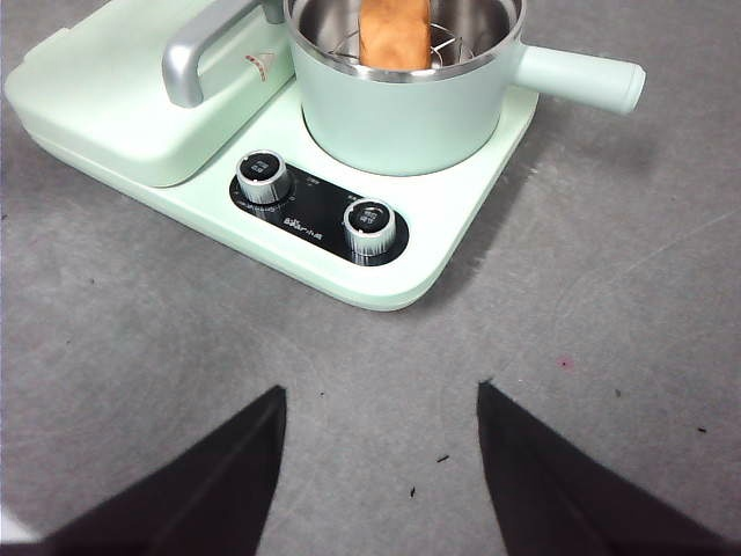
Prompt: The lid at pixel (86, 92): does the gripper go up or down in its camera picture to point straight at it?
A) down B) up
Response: B

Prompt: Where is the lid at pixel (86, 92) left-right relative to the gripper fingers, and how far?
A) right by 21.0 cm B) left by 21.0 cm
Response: B

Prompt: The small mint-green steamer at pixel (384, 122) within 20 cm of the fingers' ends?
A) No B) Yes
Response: A

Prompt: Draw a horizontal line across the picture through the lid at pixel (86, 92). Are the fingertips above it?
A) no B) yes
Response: A

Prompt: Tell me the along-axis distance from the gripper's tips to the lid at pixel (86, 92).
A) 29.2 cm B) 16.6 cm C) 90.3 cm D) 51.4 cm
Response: A

